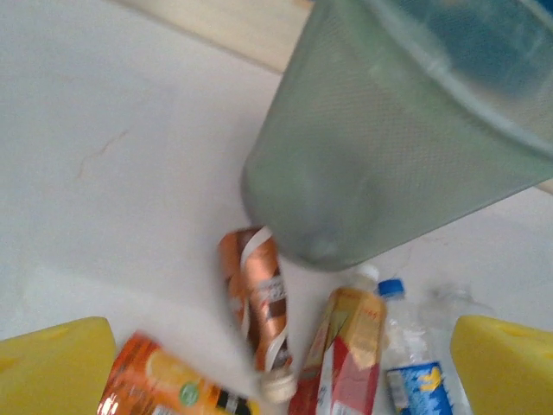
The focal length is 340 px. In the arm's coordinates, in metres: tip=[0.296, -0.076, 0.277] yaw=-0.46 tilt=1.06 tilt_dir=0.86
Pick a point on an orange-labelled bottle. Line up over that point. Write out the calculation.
Orange-labelled bottle: at (159, 390)
Going straight down, the gripper lands at: (172, 386)
Offset right in the picture ≈ -0.009 m
Offset up in the picture ≈ -0.004 m
Picture right, in the arm's axes = (cos(yaw), sin(yaw)) = (cos(-0.46), sin(-0.46)) = (0.896, -0.444)
Picture up, in the arm's axes = (-sin(yaw), cos(yaw)) = (0.444, 0.896)
Move = offset right × picture right + offset up × picture up = -0.009 × (0.896, -0.444) + (-0.004) × (0.444, 0.896) = (-0.010, 0.000) m
Target = tip + move = (0.296, -0.076) + (-0.010, 0.000) = (0.286, -0.076) m
Length of the move = √((-0.010)² + 0.000²) = 0.010 m
Already lined up (within 0.02 m)? 0.010 < 0.02, so yes
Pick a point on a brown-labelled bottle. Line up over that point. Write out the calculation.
Brown-labelled bottle: at (258, 298)
Going straight down, the gripper lands at: (172, 386)
Offset right in the picture ≈ 0.068 m
Offset up in the picture ≈ 0.076 m
Picture right, in the arm's axes = (cos(yaw), sin(yaw)) = (cos(-0.46), sin(-0.46)) = (0.896, -0.444)
Picture up, in the arm's axes = (-sin(yaw), cos(yaw)) = (0.444, 0.896)
Move = offset right × picture right + offset up × picture up = 0.068 × (0.896, -0.444) + 0.076 × (0.444, 0.896) = (0.095, 0.038) m
Target = tip + move = (0.296, -0.076) + (0.095, 0.038) = (0.391, -0.038) m
Length of the move = √(0.095² + 0.038²) = 0.102 m
Already lined up (within 0.02 m)? 0.102 ≥ 0.02, so no
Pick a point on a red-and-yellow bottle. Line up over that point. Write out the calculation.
Red-and-yellow bottle: at (342, 362)
Going straight down, the gripper lands at: (172, 386)
Offset right in the picture ≈ 0.147 m
Offset up in the picture ≈ 0.023 m
Picture right, in the arm's axes = (cos(yaw), sin(yaw)) = (cos(-0.46), sin(-0.46)) = (0.896, -0.444)
Picture up, in the arm's axes = (-sin(yaw), cos(yaw)) = (0.444, 0.896)
Move = offset right × picture right + offset up × picture up = 0.147 × (0.896, -0.444) + 0.023 × (0.444, 0.896) = (0.142, -0.045) m
Target = tip + move = (0.296, -0.076) + (0.142, -0.045) = (0.438, -0.121) m
Length of the move = √(0.142² + (-0.045)²) = 0.149 m
Already lined up (within 0.02 m)? 0.149 ≥ 0.02, so no
